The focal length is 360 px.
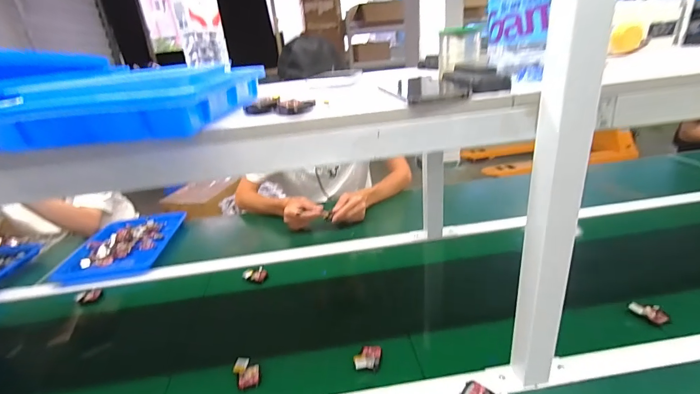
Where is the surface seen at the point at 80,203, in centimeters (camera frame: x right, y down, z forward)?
(-81.7, 2.0, 109.4)

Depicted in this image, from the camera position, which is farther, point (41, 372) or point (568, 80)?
point (41, 372)

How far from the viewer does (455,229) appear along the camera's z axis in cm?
90.3

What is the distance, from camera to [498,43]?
0.424 meters

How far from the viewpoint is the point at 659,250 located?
1.408 metres

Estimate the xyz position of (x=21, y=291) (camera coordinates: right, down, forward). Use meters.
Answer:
(-0.770, 0.221, 0.844)

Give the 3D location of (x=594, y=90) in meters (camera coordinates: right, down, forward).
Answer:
(0.244, -0.106, 0.360)

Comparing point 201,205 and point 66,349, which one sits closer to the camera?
point 66,349

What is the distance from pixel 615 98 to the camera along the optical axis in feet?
1.331

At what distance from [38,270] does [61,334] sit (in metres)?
0.208

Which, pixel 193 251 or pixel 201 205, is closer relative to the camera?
pixel 193 251

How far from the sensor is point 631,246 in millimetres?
1506

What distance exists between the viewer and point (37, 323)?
1.024 meters

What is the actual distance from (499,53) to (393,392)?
0.483 m

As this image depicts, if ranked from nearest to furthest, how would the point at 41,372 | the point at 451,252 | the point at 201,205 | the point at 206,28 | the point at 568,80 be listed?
the point at 568,80, the point at 206,28, the point at 451,252, the point at 41,372, the point at 201,205

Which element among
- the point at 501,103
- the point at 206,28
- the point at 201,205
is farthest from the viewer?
the point at 201,205

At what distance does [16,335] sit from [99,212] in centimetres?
38.4

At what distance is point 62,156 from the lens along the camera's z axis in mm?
358

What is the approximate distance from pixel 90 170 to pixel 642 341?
2.759 ft

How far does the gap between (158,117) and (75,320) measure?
1.074 m

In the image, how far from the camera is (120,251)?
3.117ft

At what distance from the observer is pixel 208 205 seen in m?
2.525

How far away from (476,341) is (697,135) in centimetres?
124.4
